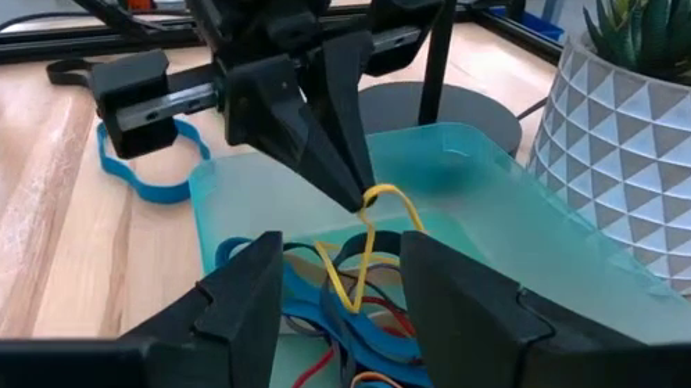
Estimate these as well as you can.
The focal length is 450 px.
The TCP must translate sideways to align with the plant pot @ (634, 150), by 159 mm right.
Looking down the gripper's axis, the fingertips are behind the plant pot by 120 mm.
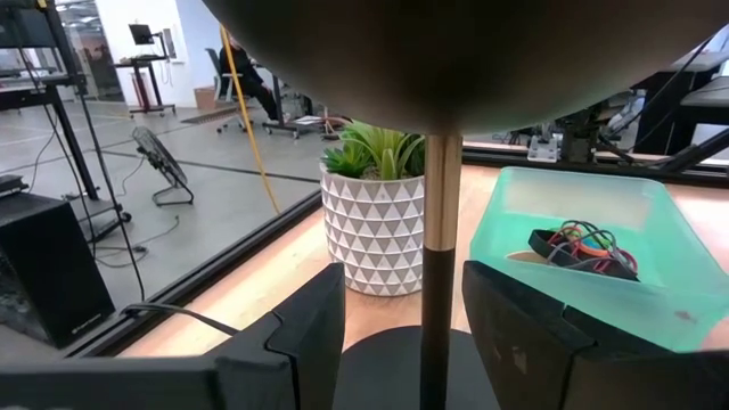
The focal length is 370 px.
The TCP must translate sideways to align with the plant pot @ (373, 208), by 6 mm left.
Looking down the gripper's axis, the fingertips are behind the plant pot by 217 mm.
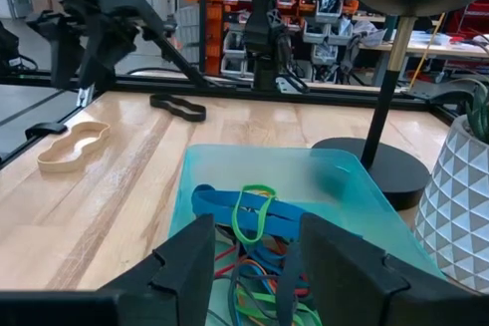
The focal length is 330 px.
The TCP must translate sideways to align with the lamp stem, by 180 mm right.
Looking down the gripper's axis, the fingertips are behind the lamp stem by 280 mm.
